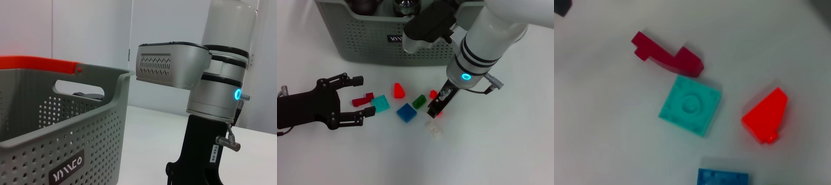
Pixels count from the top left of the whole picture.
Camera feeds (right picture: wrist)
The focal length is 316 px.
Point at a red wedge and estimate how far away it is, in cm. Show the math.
Position in the image: (766, 116)
Endpoints: (752, 135), (788, 99)
Apparent span = √((788 − 752)² + (135 − 99)²) = 51 px
Actual span ≈ 3.1 cm
Distance = focal length × actual span / apparent span = 316 × 3.1 / 51 = 19.2 cm
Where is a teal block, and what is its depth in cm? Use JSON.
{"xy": [690, 105], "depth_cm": 20.7}
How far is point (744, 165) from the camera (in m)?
0.206
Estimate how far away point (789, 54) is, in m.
0.220
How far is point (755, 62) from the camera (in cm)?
22.1
